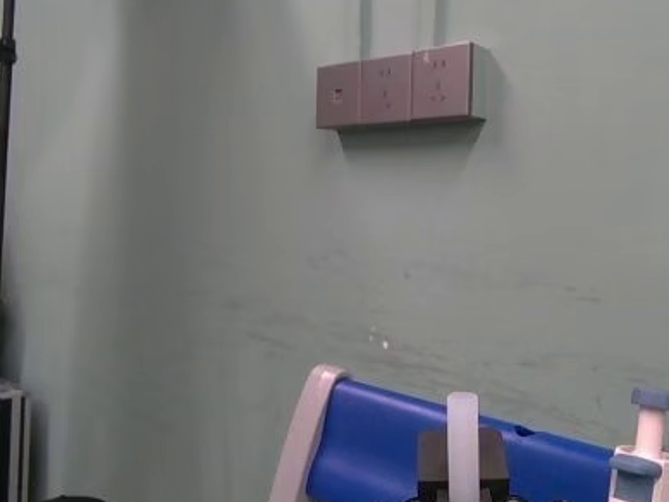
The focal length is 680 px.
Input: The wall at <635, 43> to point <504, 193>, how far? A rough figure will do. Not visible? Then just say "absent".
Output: 216 mm
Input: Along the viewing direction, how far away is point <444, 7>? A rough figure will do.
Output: 824 mm
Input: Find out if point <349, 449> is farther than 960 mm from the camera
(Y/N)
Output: N
